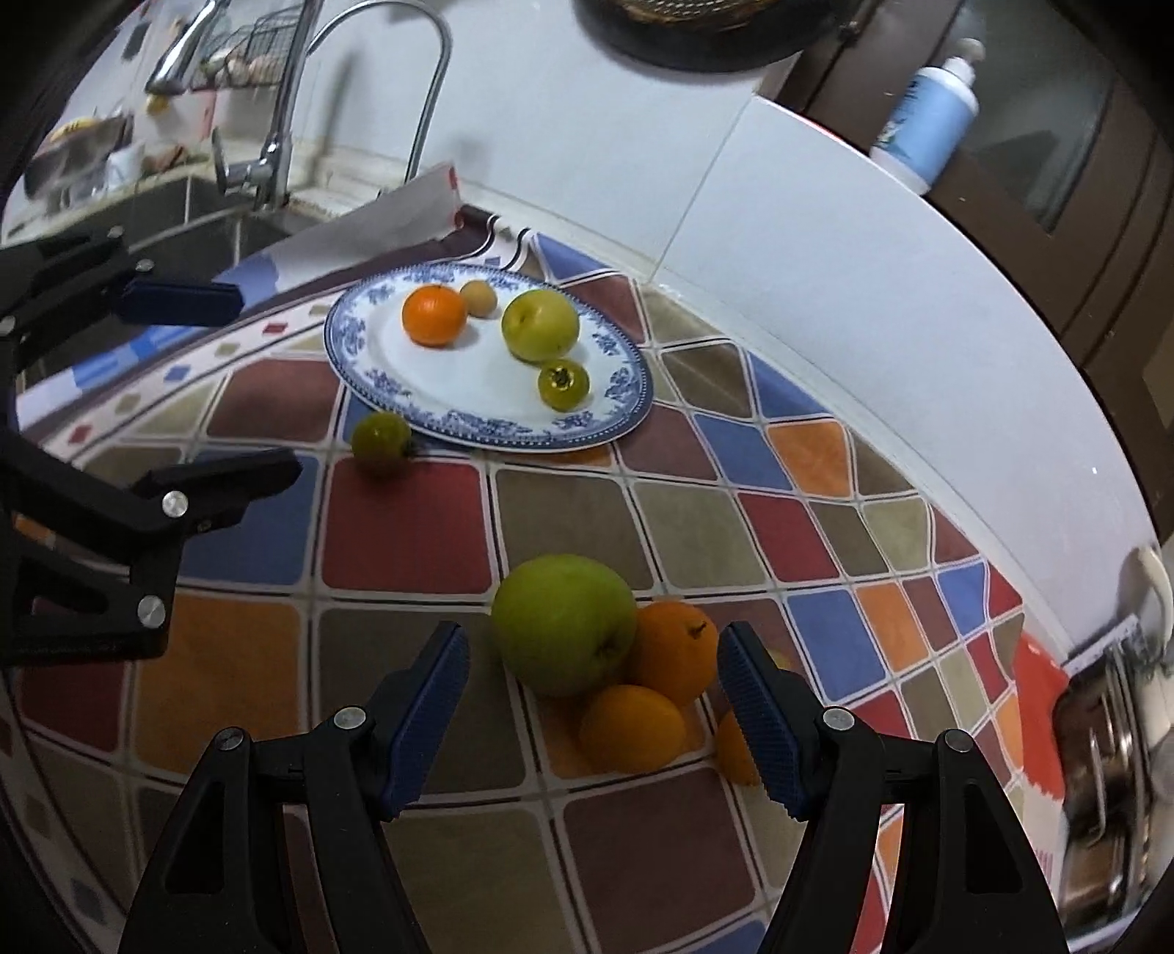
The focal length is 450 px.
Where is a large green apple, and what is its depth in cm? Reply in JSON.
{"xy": [564, 614], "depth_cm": 13.3}
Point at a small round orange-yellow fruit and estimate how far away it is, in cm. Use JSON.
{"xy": [629, 730], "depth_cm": 13.5}
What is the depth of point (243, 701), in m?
0.109
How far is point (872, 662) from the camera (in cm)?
23.5
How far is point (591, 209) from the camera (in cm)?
35.2
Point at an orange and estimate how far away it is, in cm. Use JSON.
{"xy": [434, 310], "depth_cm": 24.0}
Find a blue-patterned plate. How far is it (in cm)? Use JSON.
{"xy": [467, 392], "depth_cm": 24.6}
